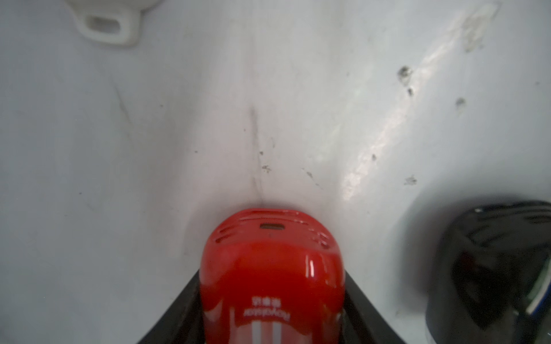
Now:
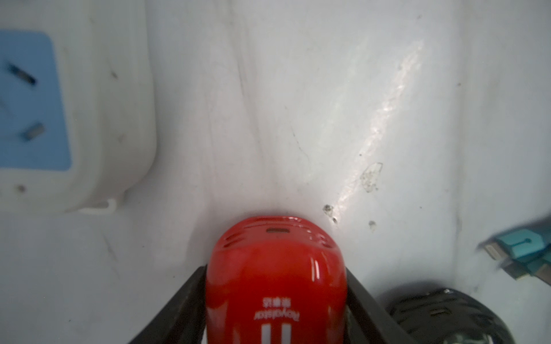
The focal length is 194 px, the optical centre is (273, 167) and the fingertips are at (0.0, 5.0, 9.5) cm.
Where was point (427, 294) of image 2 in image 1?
[510, 205]
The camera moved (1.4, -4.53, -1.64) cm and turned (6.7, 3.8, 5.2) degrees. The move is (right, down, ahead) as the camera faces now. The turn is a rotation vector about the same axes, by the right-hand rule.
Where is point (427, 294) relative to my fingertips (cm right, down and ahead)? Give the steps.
In image 1: (510, 205)
Lens distortion: small
With the camera's turn undone = (510, 205) rotated by (-6.7, -3.8, -5.2) degrees = (488, 205)
Shift in y = 205 − 294 = -89 px
Pixels from centre = 205 − 167 = 38 px
Depth = (focal length × move down − pixels from centre × move ahead) ÷ shift = (194 × (-4.53) − 38 × (-1.64)) ÷ (-89) = (-878.82 − (-62.32)) ÷ (-89) = -816.5 ÷ (-89) = 9.2 cm
Right of the camera ≈ 7.4 cm
Down from the camera ≈ 5.7 cm
From the fingertips = (right, down, depth) − fingertips = (7.4, 5.7, 9.2) − (0.0, 5.0, 9.5) = (7.4, 0.7, -0.3) cm
Between the fingers? no
